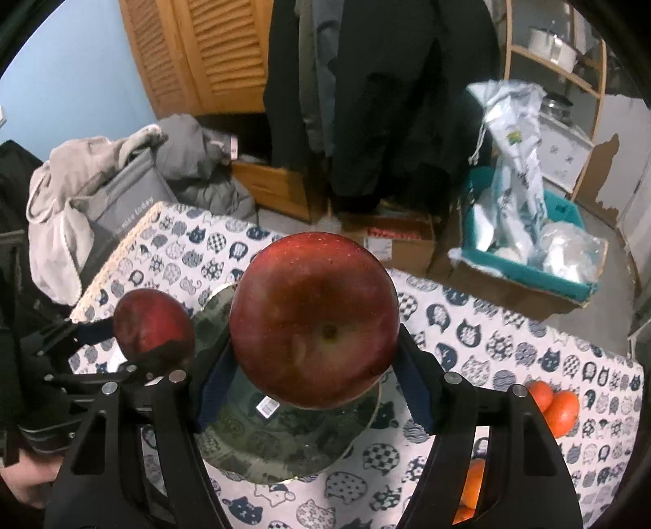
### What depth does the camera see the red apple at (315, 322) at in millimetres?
About 88 millimeters

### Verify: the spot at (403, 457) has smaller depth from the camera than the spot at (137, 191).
Yep

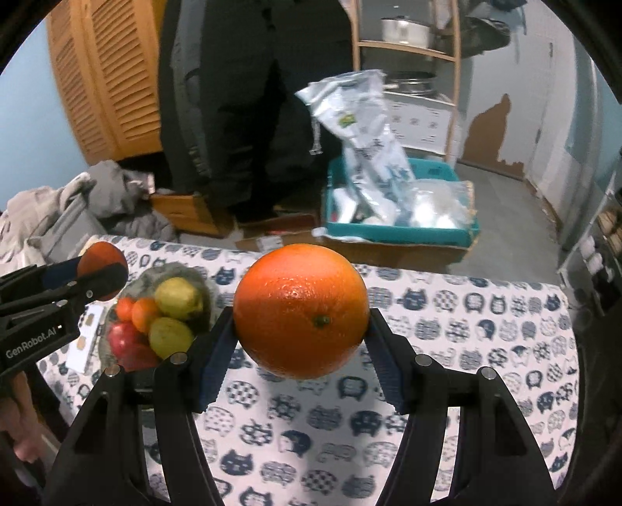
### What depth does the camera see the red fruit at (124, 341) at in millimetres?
About 270 millimeters

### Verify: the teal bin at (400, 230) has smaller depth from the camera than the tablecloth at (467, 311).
Nope

